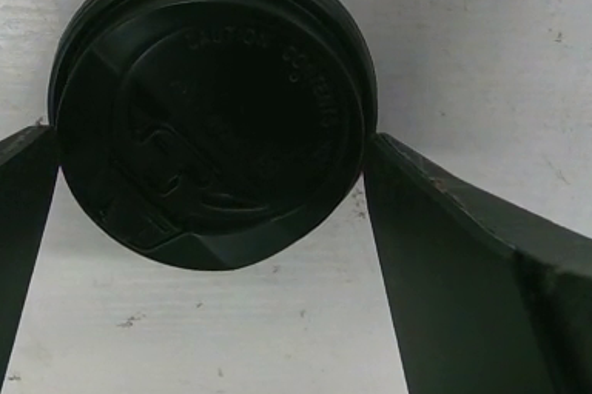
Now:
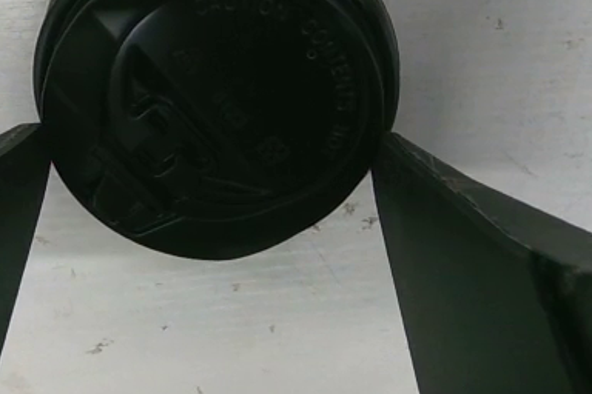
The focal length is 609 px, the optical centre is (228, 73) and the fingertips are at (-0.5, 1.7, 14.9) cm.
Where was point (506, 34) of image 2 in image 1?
[564, 47]
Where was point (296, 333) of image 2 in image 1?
[324, 319]
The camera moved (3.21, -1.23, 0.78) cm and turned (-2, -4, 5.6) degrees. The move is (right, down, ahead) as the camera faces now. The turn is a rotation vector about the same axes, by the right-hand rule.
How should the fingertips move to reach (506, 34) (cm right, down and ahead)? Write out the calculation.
Match in image 1: (564, 47)
Lens distortion: small
Corrected for the turn = (564, 47) rotated by (2, 4, -5.6) degrees = (617, -12)
Parallax in x = 617 − 506 = 111 px
Pixels from centre = 617 − 228 = 389 px
Depth = (focal length × move right − pixels from centre × move ahead) ÷ parallax = (609 × 3.21 − 389 × 0.78) ÷ 111 = (1954.89 − 303.42) ÷ 111 = 1651.47 ÷ 111 = 14.9 cm
Right of the camera = (x − centre x) × depth ÷ focal length = (506 − 228) × 14.9 ÷ 609 = 6.8 cm
Down from the camera = (y − centre y) × depth ÷ focal length = (34 − 73) × 14.9 ÷ 609 = -1.0 cm
From the fingertips = (right, down, depth) − fingertips = (6.8, -1.0, 14.9) − (-0.5, 1.7, 14.9) = (7.3, -2.7, 0.0) cm
Would closing now pinch that exact spot? no
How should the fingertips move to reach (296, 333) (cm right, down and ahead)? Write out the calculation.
Match in image 1: (324, 319)
Lens distortion: small
Corrected for the turn = (324, 319) rotated by (2, 4, -5.6) degrees = (389, 285)
Parallax in x = 389 − 296 = 93 px
Pixels from centre = 389 − 228 = 161 px
Depth = (focal length × move right − pixels from centre × move ahead) ÷ parallax = (609 × 3.21 − 161 × 0.78) ÷ 93 = (1954.89 − 125.58) ÷ 93 = 1829.31 ÷ 93 = 19.7 cm
Right of the camera = (x − centre x) × depth ÷ focal length = (296 − 228) × 19.7 ÷ 609 = 2.2 cm
Down from the camera = (y − centre y) × depth ÷ focal length = (333 − 73) × 19.7 ÷ 609 = 8.4 cm
From the fingertips = (right, down, depth) − fingertips = (2.2, 8.4, 19.7) − (-0.5, 1.7, 14.9) = (2.7, 6.7, 4.8) cm
Would closing now pinch that exact spot? no
